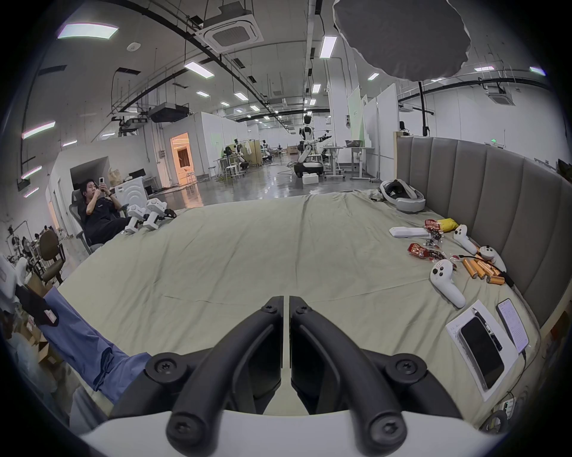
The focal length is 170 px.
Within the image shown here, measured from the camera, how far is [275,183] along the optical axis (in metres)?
3.925

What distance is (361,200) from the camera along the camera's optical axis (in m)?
0.822

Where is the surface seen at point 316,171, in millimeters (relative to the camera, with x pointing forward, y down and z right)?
(3780, -1337, 713)

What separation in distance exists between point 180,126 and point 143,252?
778.9cm

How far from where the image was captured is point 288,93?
19.270ft

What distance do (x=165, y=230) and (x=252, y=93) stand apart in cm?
766.9

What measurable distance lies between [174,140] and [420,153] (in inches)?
332.03

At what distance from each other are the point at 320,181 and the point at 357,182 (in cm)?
79.6

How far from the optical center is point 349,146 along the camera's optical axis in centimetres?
323.7

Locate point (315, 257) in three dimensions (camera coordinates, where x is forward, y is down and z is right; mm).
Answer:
(456, 79, 80)

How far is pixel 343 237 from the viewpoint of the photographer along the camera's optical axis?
0.532 meters

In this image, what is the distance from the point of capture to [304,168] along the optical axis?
3.820 metres

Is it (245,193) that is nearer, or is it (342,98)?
(245,193)

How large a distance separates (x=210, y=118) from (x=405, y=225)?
7990 millimetres

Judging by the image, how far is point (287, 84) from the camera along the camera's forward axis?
563.3cm

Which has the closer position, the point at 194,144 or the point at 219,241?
the point at 219,241

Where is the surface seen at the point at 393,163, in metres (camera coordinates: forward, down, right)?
(2.279, -1.069, 1.746)

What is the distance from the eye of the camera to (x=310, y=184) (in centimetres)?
340.2

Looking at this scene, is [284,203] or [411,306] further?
[284,203]

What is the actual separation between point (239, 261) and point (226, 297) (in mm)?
138

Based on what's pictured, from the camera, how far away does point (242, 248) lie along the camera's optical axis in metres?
0.536

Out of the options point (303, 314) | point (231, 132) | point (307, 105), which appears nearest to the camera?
point (303, 314)

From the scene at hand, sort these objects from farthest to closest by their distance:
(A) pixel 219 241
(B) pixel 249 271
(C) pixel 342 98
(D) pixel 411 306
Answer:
(C) pixel 342 98, (A) pixel 219 241, (B) pixel 249 271, (D) pixel 411 306
